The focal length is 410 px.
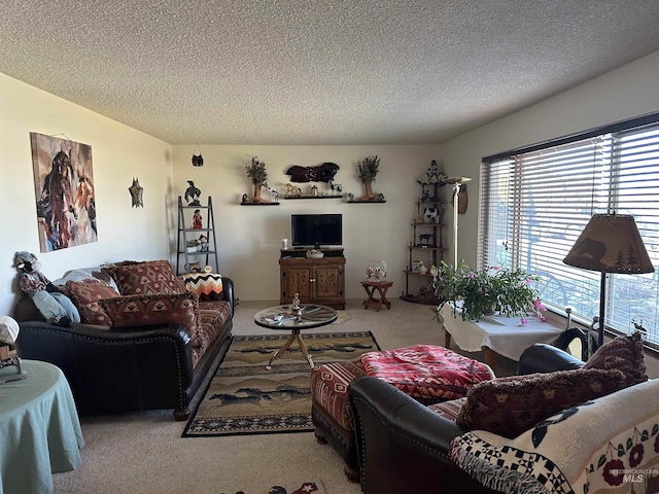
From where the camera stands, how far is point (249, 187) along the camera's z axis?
6.17 meters

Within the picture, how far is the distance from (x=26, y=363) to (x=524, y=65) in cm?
347

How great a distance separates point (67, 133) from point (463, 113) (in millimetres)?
3658

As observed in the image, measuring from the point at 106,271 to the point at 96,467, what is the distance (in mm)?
1892

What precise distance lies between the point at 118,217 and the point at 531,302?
13.4 ft

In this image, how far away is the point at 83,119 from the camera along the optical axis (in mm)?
3744

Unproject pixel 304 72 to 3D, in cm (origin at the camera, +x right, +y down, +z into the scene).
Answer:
(-17, -118, 279)

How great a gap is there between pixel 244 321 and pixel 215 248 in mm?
1339

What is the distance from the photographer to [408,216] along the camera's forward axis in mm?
6422

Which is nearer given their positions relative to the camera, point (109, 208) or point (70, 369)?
point (70, 369)

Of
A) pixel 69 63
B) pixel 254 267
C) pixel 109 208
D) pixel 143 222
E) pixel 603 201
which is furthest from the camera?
pixel 254 267

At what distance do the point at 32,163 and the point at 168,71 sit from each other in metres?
1.26

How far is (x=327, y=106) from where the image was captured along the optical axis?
3.78 metres

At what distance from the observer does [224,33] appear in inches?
84.6

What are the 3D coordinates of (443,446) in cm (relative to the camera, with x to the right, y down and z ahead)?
(38, 66, 138)

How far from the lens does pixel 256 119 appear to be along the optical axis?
4305 millimetres

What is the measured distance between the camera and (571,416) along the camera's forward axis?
3.87 ft

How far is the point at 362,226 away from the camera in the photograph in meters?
6.37

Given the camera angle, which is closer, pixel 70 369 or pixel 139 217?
pixel 70 369

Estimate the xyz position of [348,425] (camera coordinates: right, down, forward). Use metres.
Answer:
(0.10, 0.93, 2.16)

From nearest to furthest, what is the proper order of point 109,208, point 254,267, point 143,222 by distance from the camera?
point 109,208 → point 143,222 → point 254,267

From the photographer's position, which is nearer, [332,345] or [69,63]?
[69,63]

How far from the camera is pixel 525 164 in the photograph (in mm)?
4059
